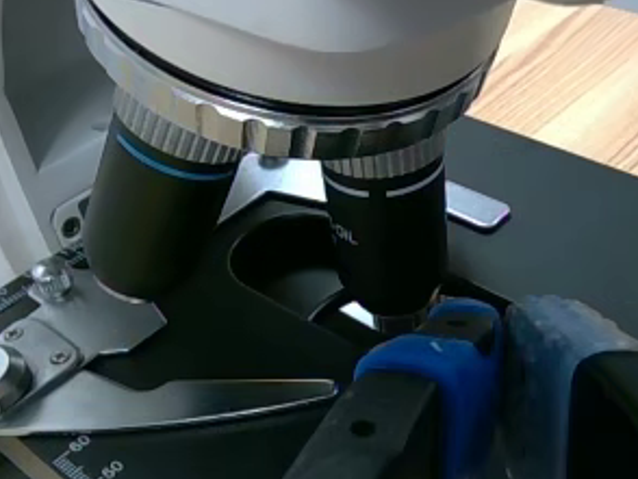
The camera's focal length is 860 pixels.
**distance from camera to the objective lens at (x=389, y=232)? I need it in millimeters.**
About 168mm

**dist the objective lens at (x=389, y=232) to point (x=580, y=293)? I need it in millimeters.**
About 42mm

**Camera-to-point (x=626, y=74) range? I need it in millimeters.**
About 611mm

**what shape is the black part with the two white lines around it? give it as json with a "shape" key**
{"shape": "cylinder"}

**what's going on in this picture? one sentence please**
a close-up of a microscope's objectives over its black stage, with a gripper with blue-tipped fingers reaching in from the lower right.

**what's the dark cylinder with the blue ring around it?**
it's a microscope objective lens.

